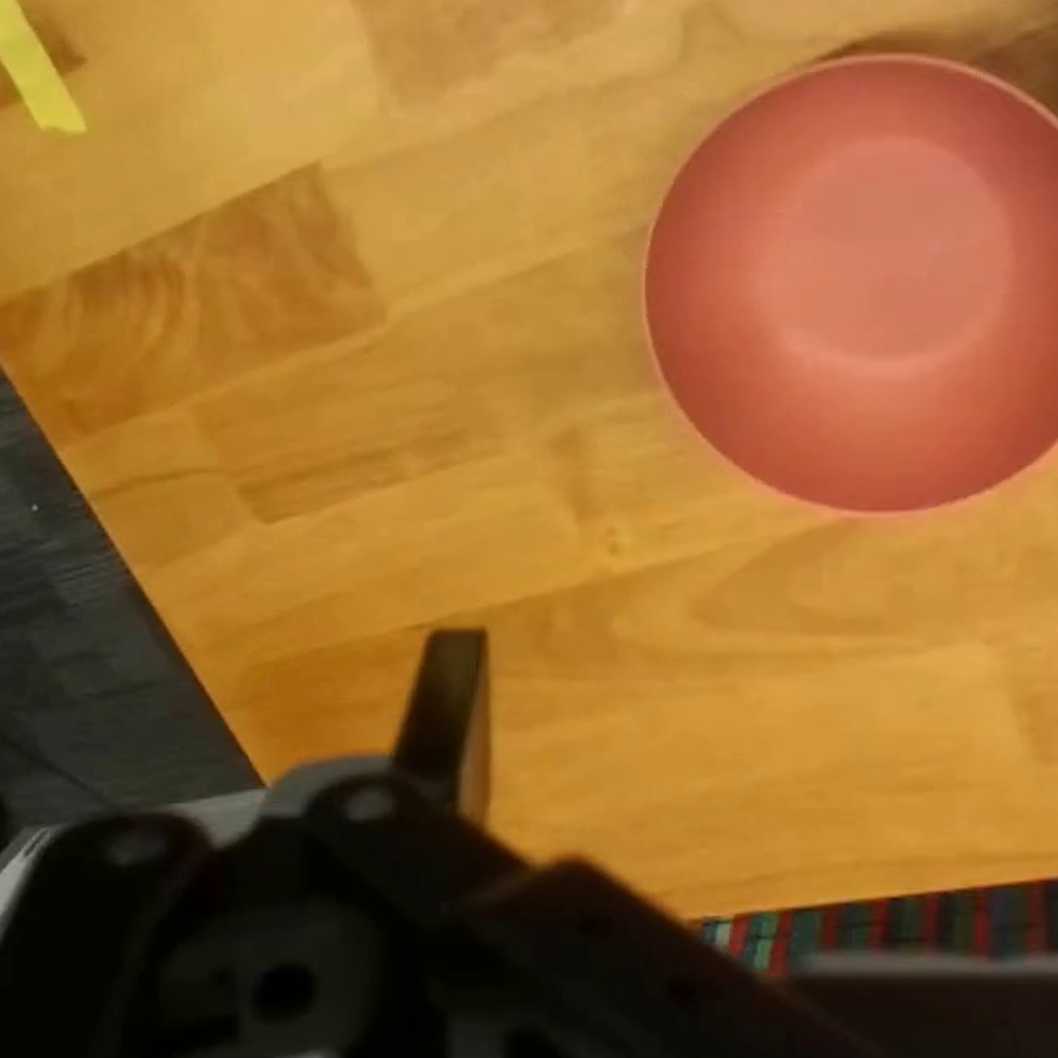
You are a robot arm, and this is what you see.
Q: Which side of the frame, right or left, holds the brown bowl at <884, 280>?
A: right
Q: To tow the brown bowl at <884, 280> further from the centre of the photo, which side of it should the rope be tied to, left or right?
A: right
